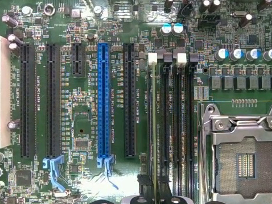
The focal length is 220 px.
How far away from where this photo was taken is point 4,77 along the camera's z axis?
17.6 cm

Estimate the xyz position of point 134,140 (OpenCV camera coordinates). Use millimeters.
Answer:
(-1, 31, 182)

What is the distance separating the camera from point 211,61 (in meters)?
0.18

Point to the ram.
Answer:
(155,131)

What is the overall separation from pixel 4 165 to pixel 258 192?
0.685ft

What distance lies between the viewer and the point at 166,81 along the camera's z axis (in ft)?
0.59

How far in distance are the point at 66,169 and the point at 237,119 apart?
5.74 inches

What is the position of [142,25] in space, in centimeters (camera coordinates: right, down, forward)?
(0.6, -6.4, 18.5)

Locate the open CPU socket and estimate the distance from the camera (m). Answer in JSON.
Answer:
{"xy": [246, 159], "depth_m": 0.180}

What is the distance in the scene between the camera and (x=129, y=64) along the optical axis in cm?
17.8

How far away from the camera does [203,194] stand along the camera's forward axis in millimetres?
181

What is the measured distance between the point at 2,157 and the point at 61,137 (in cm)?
5.0

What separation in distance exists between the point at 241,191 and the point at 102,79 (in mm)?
145

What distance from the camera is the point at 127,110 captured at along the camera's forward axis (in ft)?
0.60

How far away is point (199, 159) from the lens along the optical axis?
18.2 cm

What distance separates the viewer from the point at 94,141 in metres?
0.18
